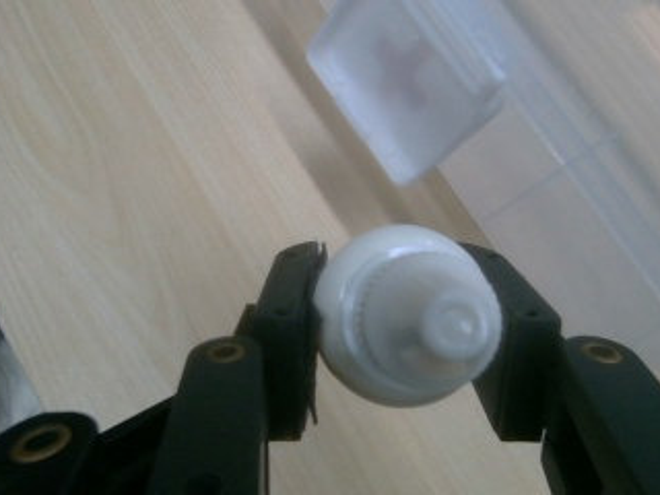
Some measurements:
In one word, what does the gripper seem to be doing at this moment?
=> Holding
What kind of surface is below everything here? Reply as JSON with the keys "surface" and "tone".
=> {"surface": "wood-grain tabletop", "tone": "light"}
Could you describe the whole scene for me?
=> Two black gripper jaws are closed around a rounded white object with a nozzle-like tip, seen from above. Beneath it is a pale wood-grain surface, and towards the upper right there is a clear plastic container and a translucent piece with a faint reddish cross on it.
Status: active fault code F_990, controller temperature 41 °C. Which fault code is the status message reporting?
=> The status message reports fault code F_990.
Next, the distance between the round white bottle located at (407,314) and pixel (11,159). Answer in centimeters. A rough figure will do. Write numbers in words.
=> Twenty-three centimetres.
